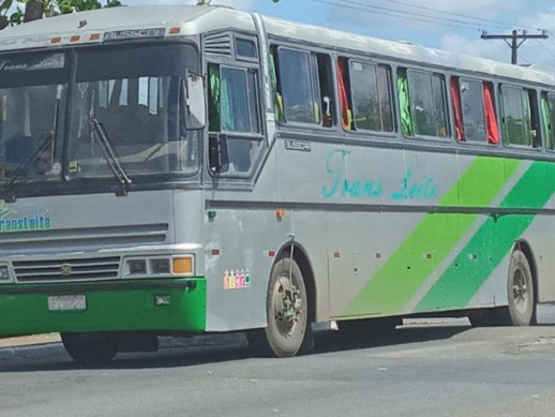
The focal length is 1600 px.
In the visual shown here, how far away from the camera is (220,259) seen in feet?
53.4

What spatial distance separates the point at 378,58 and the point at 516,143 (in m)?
4.28

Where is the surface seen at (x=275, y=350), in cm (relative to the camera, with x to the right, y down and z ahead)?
(-2, 152, 1723)

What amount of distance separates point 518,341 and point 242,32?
17.3 feet

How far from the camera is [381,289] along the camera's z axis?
19.7 meters

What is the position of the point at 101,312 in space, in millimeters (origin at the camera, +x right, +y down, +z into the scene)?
(-1765, 1041, 16034)

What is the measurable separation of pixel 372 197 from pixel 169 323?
4613 mm

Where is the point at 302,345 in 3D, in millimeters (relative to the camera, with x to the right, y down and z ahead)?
(290, 1579, 18435)

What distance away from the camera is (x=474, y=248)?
22170mm

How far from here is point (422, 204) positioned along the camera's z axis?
818 inches

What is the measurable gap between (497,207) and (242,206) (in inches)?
277

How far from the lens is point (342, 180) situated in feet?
61.8

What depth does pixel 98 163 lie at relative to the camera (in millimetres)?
16085

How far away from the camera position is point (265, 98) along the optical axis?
17241mm

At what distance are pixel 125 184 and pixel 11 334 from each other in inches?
82.2

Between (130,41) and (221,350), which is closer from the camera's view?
(130,41)

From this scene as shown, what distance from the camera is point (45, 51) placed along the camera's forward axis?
16637 millimetres

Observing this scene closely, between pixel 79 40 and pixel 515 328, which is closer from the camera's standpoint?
pixel 79 40

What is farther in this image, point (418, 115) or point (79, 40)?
point (418, 115)

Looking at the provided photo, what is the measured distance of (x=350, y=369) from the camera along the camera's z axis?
51.9 ft

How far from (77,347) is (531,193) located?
8457mm
